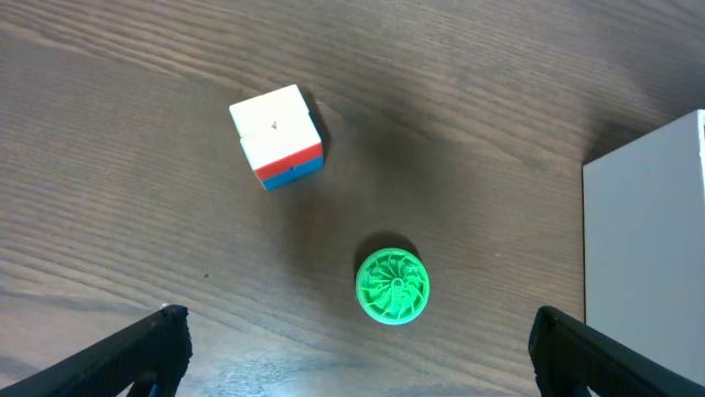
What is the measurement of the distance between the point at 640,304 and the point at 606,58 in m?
0.243

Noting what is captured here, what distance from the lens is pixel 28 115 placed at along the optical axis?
27.8 centimetres

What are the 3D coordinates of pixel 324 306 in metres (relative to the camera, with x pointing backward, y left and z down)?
(-0.262, 0.023, 0.078)

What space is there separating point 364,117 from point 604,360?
26.2 cm

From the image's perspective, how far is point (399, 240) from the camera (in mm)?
281

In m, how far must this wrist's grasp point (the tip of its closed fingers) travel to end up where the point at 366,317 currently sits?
0.176

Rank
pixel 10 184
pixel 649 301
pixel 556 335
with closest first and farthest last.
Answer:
pixel 556 335 < pixel 649 301 < pixel 10 184

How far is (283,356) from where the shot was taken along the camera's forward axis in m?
0.251

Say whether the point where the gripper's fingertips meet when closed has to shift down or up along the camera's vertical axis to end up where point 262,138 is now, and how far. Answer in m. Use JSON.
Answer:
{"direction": "up", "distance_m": 0.074}

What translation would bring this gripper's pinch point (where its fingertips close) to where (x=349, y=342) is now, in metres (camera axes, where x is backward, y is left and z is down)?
(-0.162, 0.003, 0.069)

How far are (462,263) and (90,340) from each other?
0.890 ft

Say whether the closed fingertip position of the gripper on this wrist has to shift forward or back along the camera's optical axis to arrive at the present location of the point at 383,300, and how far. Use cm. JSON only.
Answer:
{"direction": "forward", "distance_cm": 14.6}

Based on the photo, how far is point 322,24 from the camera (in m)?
0.326

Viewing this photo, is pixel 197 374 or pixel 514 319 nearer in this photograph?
pixel 197 374

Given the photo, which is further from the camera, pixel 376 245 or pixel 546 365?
pixel 376 245

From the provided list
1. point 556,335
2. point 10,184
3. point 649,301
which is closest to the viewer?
point 556,335

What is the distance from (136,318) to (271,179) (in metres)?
0.135

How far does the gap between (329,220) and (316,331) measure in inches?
3.24

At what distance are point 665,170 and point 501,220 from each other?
0.109 metres

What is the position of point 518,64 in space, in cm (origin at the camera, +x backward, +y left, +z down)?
(-33.6, -15.4, -12.7)

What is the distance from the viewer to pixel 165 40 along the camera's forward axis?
307 millimetres

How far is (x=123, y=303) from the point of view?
0.249 metres

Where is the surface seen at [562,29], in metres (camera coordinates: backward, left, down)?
(-0.352, -0.206, -0.169)

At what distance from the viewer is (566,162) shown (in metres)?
0.313

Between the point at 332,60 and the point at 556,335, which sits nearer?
the point at 556,335

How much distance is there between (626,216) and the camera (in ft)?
0.838

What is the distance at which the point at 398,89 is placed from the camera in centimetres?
31.6
